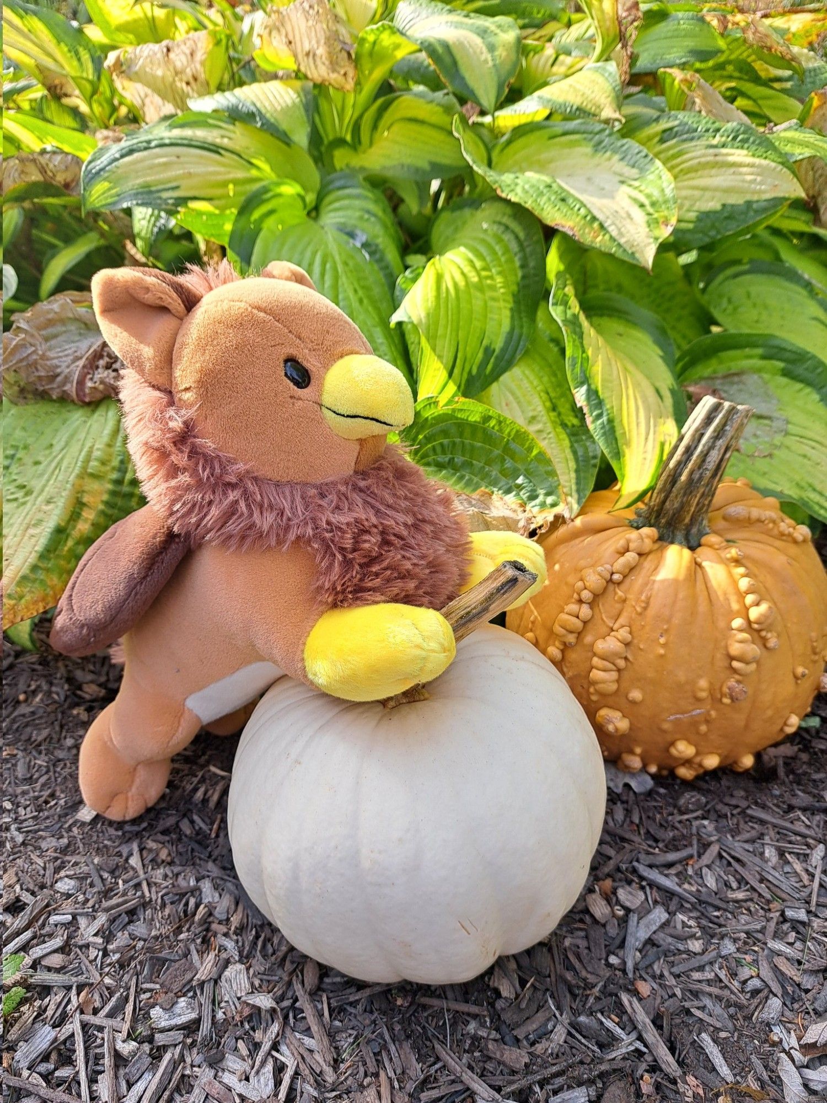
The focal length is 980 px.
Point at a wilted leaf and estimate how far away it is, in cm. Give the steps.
Location: (622, 380)
Edge pixels: (564, 274), (650, 484)
Span in the image = sqrt((650 - 564)^2 + (484 - 274)^2) = 227 px
Physical span ≈ 14.4 cm
Depth = focal length * physical span / span in the image = 980 * 14.4 / 227 = 62.2 cm
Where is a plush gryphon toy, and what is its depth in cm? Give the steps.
Location: (258, 521)
Edge pixels: (139, 813), (289, 266)
Span in the image = sqrt((289 - 139)^2 + (813 - 266)^2) = 567 px
Physical span ≈ 24.7 cm
Depth = focal length * physical span / span in the image = 980 * 24.7 / 567 = 42.7 cm
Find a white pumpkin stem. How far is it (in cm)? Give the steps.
Location: (476, 611)
Edge pixels: (388, 707), (520, 562)
Span in the image = sqrt((520 - 388)^2 + (707 - 562)^2) = 196 px
Physical span ≈ 8.8 cm
Depth = focal length * physical span / span in the image = 980 * 8.8 / 196 = 44.0 cm
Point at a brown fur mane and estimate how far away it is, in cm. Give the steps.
Location: (325, 517)
Edge pixels: (127, 431), (464, 573)
Span in the image = sqrt((464 - 127)^2 + (573 - 431)^2) = 366 px
Physical span ≈ 15.9 cm
Depth = focal length * physical span / span in the image = 980 * 15.9 / 366 = 42.6 cm
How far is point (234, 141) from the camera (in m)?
0.682
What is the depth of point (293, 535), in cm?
42.0
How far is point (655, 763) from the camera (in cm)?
60.3
